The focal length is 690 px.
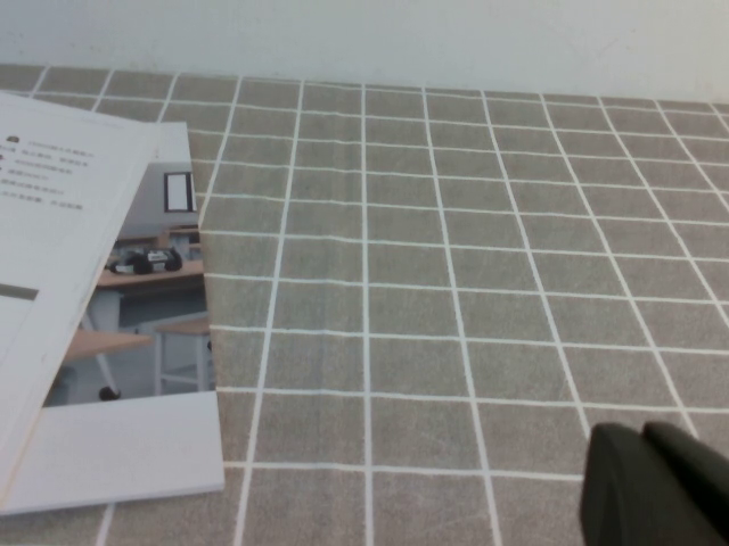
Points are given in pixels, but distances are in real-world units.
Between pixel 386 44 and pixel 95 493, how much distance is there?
409 millimetres

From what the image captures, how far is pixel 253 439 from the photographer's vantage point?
11.41 inches

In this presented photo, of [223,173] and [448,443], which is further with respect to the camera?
[223,173]

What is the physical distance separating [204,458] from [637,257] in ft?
0.907

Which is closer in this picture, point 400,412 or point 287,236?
point 400,412

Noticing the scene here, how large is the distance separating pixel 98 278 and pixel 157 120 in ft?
0.608

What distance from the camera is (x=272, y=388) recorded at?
1.023 feet

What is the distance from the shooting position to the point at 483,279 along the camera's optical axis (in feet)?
1.263

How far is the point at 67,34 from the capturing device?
0.529 m

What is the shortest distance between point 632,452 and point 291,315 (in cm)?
25.8

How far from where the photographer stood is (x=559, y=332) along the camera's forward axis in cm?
35.6

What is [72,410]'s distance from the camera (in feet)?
0.936

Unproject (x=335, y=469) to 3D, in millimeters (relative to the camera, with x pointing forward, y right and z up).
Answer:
(282, -11, -74)

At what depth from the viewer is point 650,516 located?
0.284ft

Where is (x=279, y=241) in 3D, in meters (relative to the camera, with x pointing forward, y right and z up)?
(0.396, -0.047, 0.027)

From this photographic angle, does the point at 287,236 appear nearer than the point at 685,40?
Yes

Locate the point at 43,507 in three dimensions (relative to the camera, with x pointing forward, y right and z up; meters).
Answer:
(0.253, -0.116, -0.080)

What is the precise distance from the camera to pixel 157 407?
29.2 centimetres

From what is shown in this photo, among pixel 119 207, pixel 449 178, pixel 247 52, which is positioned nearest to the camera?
pixel 119 207

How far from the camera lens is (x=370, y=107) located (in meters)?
0.535

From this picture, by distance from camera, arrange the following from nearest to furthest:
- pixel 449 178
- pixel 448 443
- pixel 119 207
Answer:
pixel 448 443 < pixel 119 207 < pixel 449 178

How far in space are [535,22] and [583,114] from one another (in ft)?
0.265

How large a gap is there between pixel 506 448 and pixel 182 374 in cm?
14.5
